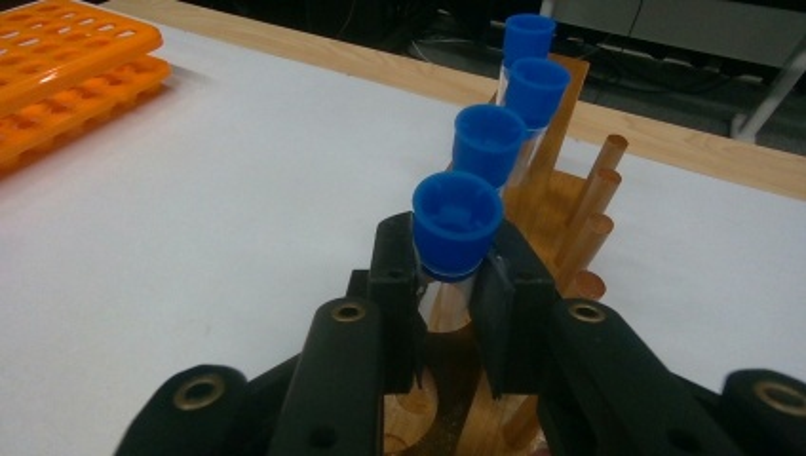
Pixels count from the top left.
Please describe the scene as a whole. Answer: A black two-jawed gripper reaches over a table with a white surface and closes around a clear tube with a blue top. More blue-topped tubes stand in a row in a wooden rack with upright pegs. A bright orange perforated rack lies to the left, and the area beyond the table is dark.
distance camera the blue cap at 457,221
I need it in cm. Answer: about 7.9 centimeters
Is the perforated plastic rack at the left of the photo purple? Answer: No, it is orange.
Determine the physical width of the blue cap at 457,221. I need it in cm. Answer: about 1.5 centimeters
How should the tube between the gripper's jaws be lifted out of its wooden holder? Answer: Grip it gently yet securely and raise it straight up, so that it does not catch on the holder or tip over.
